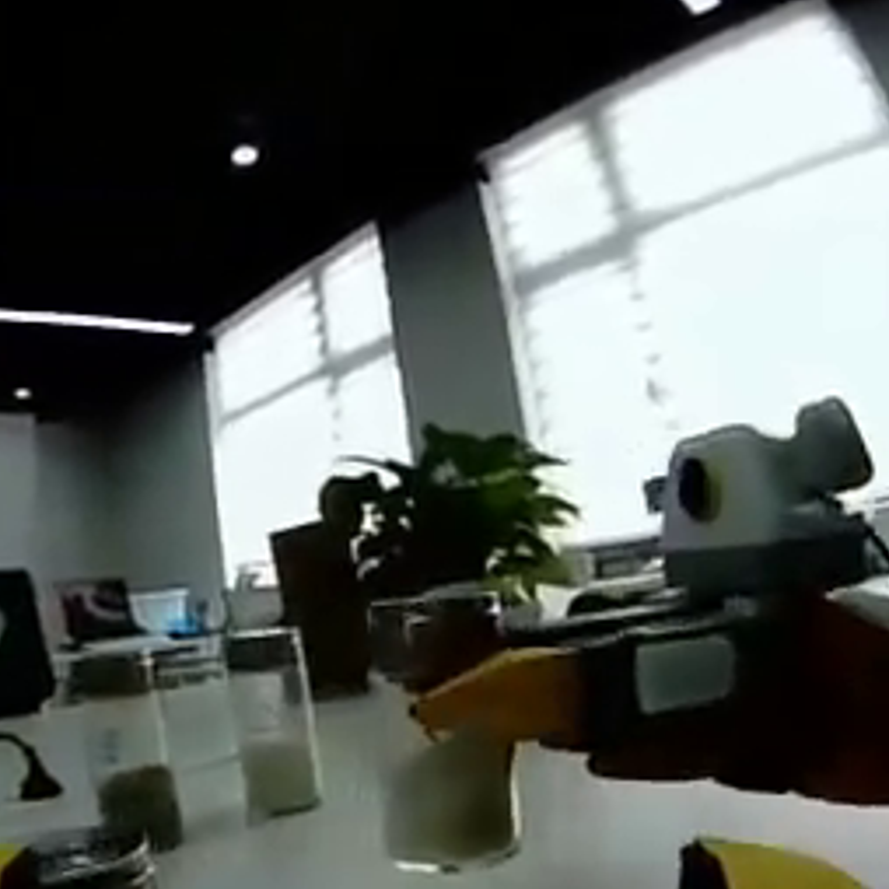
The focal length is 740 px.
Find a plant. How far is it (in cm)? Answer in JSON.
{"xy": [470, 509], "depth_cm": 102.0}
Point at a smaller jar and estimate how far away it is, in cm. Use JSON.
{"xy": [267, 691], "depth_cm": 45.6}
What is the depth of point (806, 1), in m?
1.713
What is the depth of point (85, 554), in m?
5.207
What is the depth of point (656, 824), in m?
0.334
